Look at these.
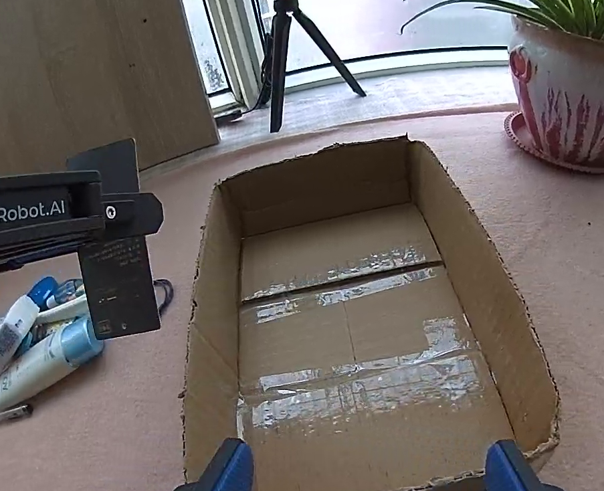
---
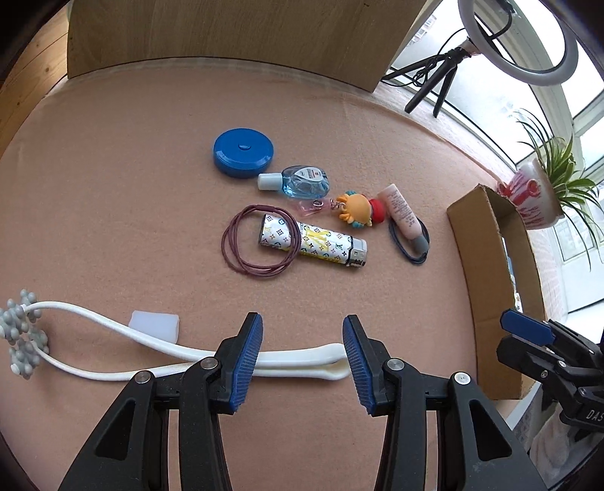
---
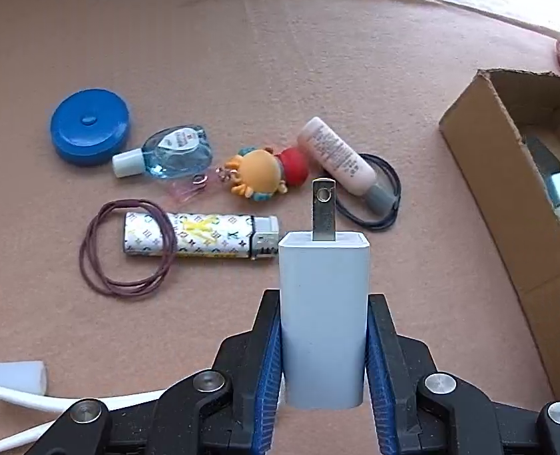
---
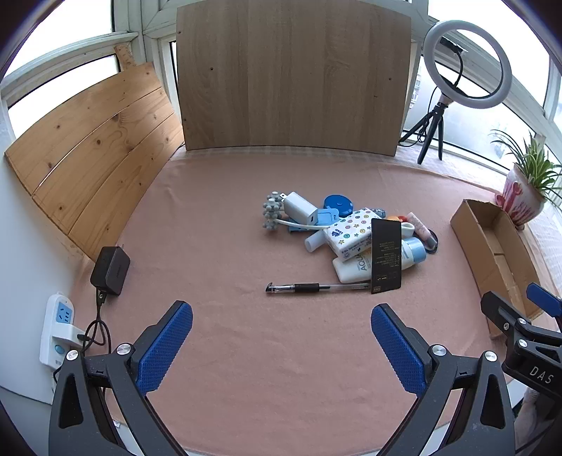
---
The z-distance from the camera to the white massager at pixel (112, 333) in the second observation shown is 10.3cm.
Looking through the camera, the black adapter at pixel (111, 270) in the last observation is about 23.0cm away.
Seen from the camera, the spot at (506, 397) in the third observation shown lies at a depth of 21.5cm.
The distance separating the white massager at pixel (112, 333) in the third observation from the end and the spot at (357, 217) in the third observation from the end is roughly 19.6cm.
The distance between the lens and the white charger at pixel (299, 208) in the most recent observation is 29.0cm.
